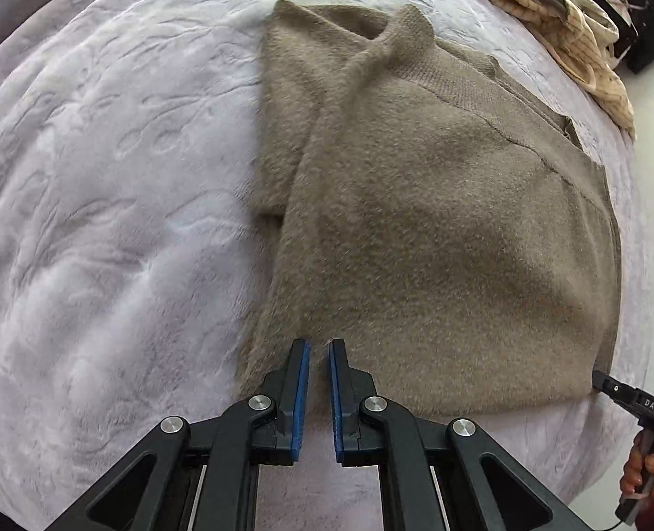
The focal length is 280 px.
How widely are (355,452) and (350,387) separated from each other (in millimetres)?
27

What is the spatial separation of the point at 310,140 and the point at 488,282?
0.415ft

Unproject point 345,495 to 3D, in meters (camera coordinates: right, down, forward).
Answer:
(0.011, 0.125, 0.118)

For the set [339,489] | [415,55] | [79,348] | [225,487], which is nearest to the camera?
[225,487]

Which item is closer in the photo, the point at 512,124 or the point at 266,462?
the point at 266,462

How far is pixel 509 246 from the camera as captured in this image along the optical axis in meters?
0.150

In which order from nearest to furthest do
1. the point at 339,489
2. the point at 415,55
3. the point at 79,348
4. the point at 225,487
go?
the point at 225,487
the point at 79,348
the point at 339,489
the point at 415,55

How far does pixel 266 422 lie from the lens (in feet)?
0.237

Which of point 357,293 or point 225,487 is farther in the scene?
point 357,293

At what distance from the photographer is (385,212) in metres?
0.135

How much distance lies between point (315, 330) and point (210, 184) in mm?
84

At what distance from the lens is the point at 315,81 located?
136 mm

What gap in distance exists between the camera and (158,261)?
0.112 metres

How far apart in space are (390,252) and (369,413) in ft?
0.265

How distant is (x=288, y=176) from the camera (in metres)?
0.123

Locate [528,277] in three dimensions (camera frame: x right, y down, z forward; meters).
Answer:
(0.134, 0.007, 0.155)

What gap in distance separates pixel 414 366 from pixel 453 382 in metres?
0.028

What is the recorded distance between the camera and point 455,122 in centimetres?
15.5

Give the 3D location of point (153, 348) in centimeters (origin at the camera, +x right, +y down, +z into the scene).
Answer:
(-7.6, 3.6, 10.5)

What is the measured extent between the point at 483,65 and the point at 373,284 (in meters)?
0.243

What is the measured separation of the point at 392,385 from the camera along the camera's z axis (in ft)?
0.428

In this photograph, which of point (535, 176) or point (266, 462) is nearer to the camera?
point (266, 462)

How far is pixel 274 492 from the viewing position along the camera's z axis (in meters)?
0.109
